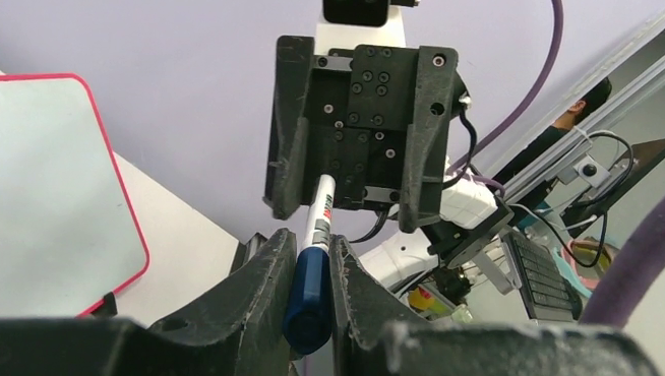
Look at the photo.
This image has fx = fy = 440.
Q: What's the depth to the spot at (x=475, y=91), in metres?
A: 0.85 metres
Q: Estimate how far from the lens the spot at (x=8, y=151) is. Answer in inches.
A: 18 inches
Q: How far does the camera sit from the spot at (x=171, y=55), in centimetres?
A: 77 centimetres
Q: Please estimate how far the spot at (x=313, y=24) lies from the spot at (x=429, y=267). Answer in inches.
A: 18 inches
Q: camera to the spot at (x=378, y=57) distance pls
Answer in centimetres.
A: 26 centimetres
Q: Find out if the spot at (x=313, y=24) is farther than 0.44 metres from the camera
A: Yes
